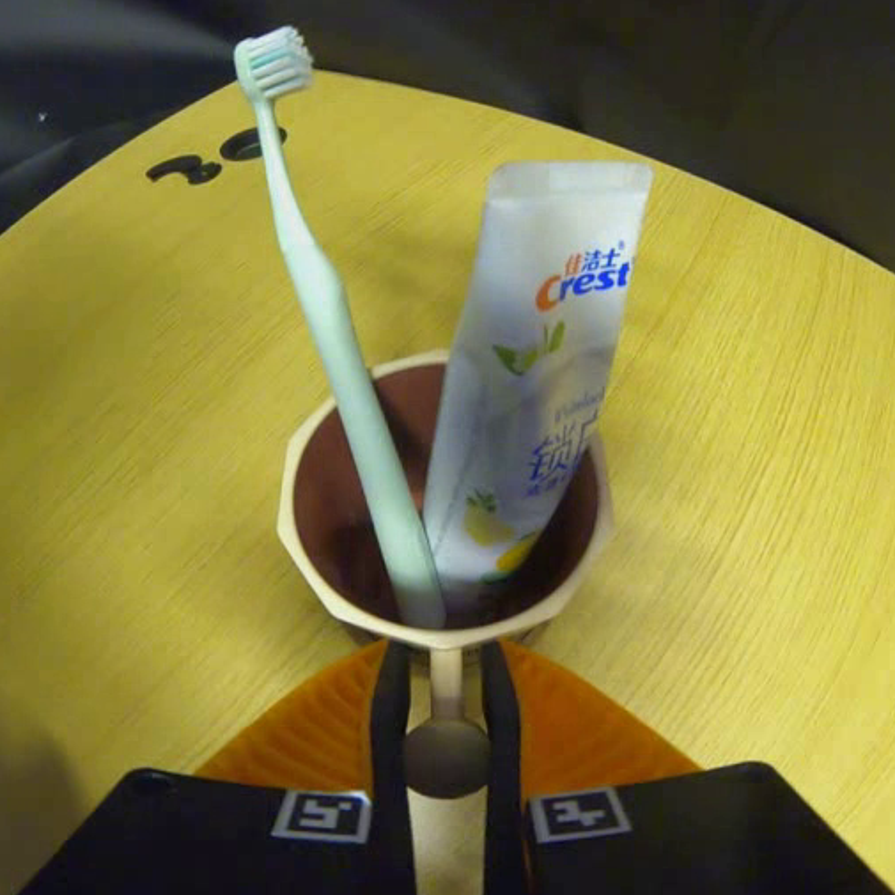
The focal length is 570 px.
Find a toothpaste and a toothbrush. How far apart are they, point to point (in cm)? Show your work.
Toothpaste: at (534, 342), depth ≈ 9.2 cm
Toothbrush: at (273, 55), depth ≈ 11.9 cm
Difference across the image ≈ 10.5 cm
Depth difference = 11.9 − 9.2 = 2.7 cm
Distance = √(difference across the image² + depth difference²) = √(10.5² + 2.7²) = 10.8 cm
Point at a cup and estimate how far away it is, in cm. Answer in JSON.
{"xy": [330, 543], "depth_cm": 13.7}
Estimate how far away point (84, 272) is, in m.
0.352
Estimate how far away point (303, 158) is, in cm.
39.6
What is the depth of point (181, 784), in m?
0.062
